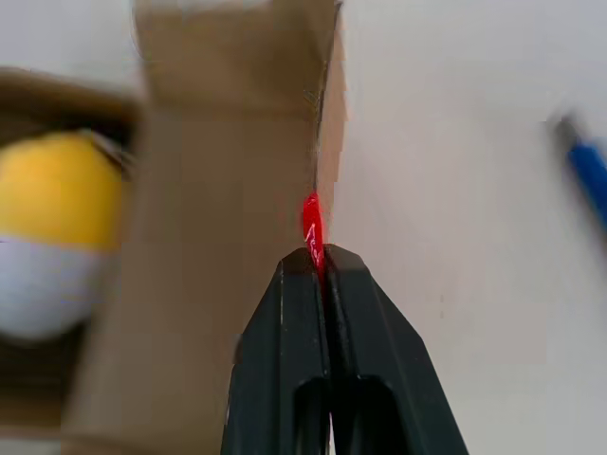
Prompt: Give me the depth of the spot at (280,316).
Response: Roughly 64mm

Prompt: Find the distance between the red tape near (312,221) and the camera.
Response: Roughly 89mm

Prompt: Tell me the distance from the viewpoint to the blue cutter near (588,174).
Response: Roughly 173mm

